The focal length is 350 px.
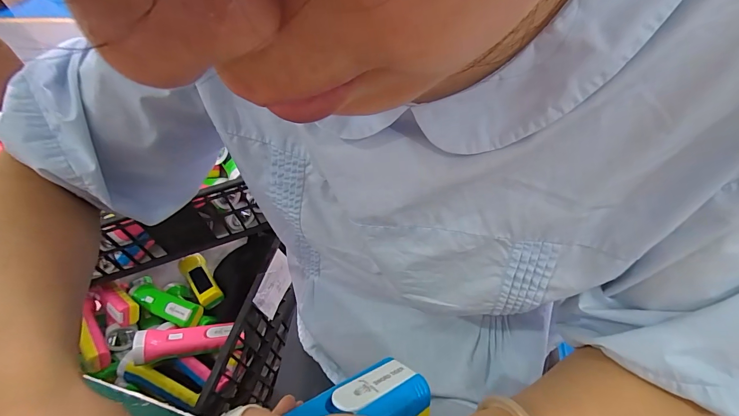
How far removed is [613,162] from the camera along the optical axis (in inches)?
6.54

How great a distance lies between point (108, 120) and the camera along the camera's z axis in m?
0.233

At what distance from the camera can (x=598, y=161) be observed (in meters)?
0.169

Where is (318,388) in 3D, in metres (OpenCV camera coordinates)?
(-0.059, 0.207, 0.399)

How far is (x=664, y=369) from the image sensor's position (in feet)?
0.614

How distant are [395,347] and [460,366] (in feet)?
0.219

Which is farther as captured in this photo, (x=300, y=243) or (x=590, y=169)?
(x=300, y=243)

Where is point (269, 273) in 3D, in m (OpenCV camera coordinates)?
(-0.178, 0.116, 0.617)

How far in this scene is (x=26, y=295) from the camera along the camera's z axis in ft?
0.618

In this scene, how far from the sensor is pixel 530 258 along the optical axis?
0.208m

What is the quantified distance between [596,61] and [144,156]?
0.925 feet

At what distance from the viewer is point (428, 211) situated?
0.208 m

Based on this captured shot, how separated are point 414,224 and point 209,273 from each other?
655 mm

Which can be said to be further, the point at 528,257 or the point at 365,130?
the point at 528,257

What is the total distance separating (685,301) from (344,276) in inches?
10.48

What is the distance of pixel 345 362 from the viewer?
0.381 meters

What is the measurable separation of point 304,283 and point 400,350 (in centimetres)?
12.4

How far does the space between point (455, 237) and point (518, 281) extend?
0.166ft

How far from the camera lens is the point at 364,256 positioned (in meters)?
0.279

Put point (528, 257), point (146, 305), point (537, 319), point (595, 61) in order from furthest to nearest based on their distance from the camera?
point (146, 305) → point (537, 319) → point (528, 257) → point (595, 61)

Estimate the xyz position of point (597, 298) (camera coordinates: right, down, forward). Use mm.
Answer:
(146, 58, 222)

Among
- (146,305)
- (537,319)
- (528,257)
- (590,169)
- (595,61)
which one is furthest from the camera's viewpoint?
(146,305)

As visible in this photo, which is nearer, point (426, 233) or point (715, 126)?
point (715, 126)
